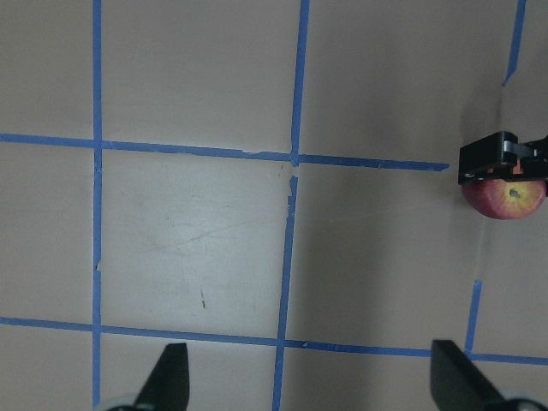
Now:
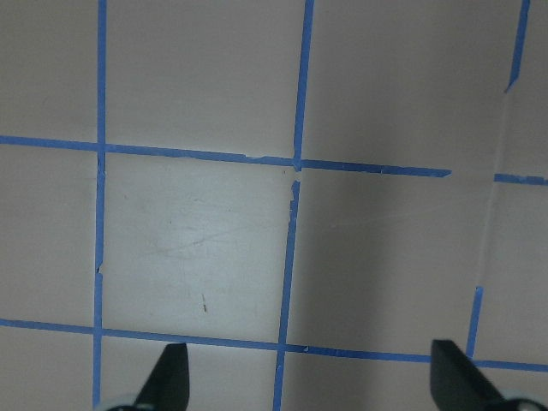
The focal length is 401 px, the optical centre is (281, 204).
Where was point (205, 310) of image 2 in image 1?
[204, 306]
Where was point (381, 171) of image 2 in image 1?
[379, 166]
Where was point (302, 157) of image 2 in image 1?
[300, 152]
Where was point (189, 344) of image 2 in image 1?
[189, 341]
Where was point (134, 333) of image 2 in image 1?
[133, 330]
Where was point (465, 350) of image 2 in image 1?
[464, 345]
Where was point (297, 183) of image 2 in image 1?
[295, 178]
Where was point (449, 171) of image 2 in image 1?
[447, 165]
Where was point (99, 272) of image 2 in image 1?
[97, 269]
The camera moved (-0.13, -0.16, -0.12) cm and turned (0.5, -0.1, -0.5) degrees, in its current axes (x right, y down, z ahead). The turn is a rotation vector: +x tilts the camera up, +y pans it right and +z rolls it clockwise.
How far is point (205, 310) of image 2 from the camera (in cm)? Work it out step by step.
In image 1: (204, 306)
Lens distortion: small
Corrected for the turn = (204, 306) rotated by (-0.5, 0.1, 0.5) degrees = (204, 309)
Shift in x = 204 − 205 = -1 px, too small to triangulate
Estimated depth ≈ 51.0 cm
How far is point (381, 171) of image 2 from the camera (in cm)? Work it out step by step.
In image 1: (379, 166)
Lens distortion: small
Corrected for the turn = (379, 166) rotated by (-0.5, 0.1, 0.5) degrees = (380, 170)
Shift in x = 380 − 381 = -1 px, too small to triangulate
Estimated depth ≈ 47.3 cm
